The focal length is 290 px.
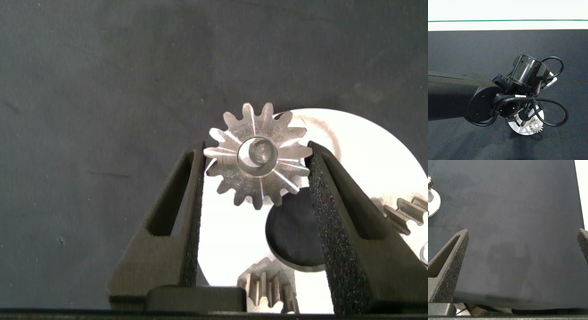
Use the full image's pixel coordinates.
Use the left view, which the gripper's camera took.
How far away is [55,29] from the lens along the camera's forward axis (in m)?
0.181

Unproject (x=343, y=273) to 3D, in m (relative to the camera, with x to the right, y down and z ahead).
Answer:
(0.037, 0.033, 0.080)

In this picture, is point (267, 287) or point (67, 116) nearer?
point (267, 287)

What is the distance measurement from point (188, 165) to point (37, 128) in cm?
13.4

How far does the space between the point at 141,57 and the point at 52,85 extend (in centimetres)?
6.1

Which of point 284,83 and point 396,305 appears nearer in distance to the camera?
point 396,305

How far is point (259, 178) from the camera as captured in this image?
0.368 ft

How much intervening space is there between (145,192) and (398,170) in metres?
0.147

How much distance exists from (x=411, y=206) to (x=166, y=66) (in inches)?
6.04

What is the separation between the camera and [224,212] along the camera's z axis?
16.9cm

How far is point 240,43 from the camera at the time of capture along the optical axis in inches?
6.48

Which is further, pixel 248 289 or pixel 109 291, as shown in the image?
pixel 248 289

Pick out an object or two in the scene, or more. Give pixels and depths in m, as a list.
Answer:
- small silver spur gear (257, 157): 0.112 m
- flat white round carrier disc (373, 156): 0.151 m

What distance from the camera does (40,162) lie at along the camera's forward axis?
0.192 meters

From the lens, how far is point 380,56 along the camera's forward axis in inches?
6.05

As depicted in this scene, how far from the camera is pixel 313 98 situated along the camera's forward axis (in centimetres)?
16.1

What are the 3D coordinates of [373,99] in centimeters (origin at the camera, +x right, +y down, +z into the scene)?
(9.0, -3.4, 15.6)

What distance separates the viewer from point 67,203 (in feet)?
0.632
